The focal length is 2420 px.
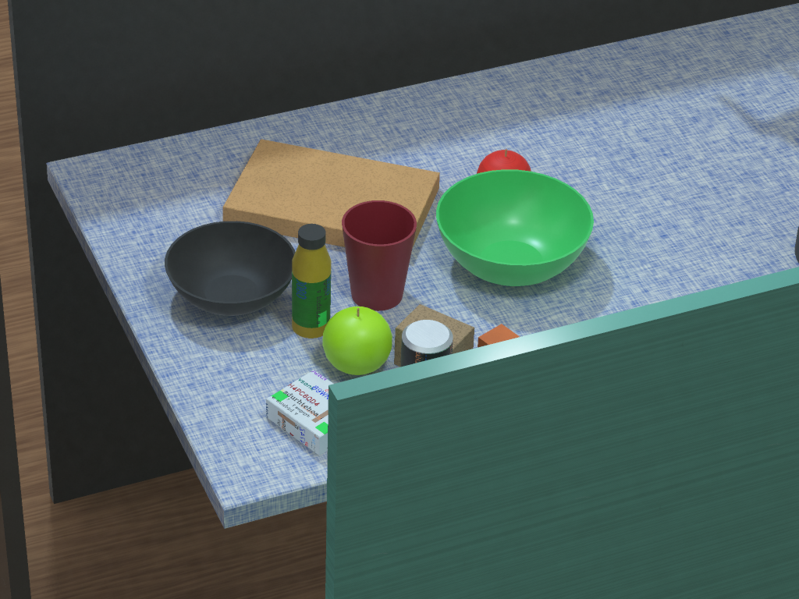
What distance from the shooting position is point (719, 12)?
10.889 feet

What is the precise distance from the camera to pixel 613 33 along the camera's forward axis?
10.718 feet

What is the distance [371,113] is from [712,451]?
961 millimetres

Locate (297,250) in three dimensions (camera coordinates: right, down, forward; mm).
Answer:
(-111, -53, 2639)

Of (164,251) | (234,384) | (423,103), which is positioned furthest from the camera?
(423,103)

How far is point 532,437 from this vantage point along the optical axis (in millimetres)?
2101

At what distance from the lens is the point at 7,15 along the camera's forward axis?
4347 mm

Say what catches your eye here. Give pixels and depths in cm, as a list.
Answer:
- bottle (310, 283): 264.6 cm

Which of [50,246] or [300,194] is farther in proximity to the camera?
[50,246]

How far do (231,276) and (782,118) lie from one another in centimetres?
76.0

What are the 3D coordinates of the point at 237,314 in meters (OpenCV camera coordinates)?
(-0.180, 0.017, 2.696)

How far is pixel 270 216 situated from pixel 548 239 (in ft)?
1.067

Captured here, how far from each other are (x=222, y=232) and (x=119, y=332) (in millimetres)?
510

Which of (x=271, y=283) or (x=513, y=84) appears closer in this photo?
(x=271, y=283)

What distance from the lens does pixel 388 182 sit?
9.459 ft

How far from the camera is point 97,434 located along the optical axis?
131.49 inches

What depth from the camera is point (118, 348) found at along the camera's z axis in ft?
10.693

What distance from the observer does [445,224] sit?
2.792 meters
